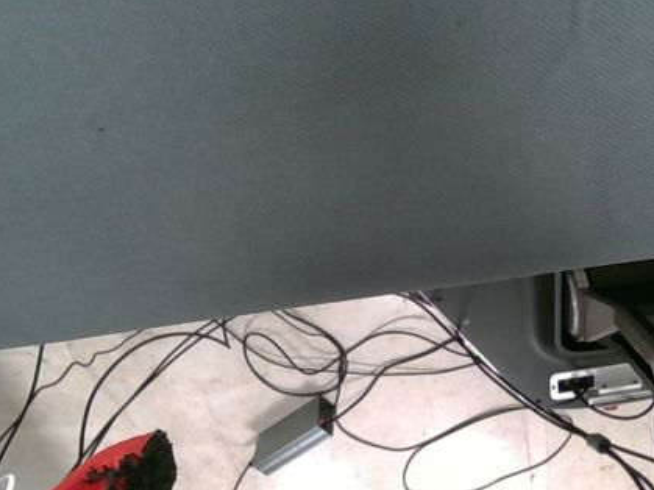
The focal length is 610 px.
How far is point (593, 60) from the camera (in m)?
0.157
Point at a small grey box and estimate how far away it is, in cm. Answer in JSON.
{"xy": [306, 425], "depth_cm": 135.5}
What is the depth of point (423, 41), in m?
0.151
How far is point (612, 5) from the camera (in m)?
0.150
